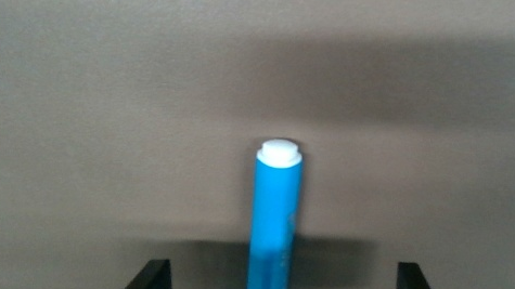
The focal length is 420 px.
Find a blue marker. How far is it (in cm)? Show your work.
Pixel: (272, 262)
Endpoints: (249, 259), (290, 262)
Size in pixels = sqrt((290 - 249)**2 + (262 - 259)**2) = 41 px
Real size ~ 1.5 cm
Depth = focal length * real size / size in pixels = 420 * 1.5 / 41 = 15.4 cm
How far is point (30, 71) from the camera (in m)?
0.14
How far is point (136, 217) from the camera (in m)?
0.16
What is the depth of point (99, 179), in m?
0.15
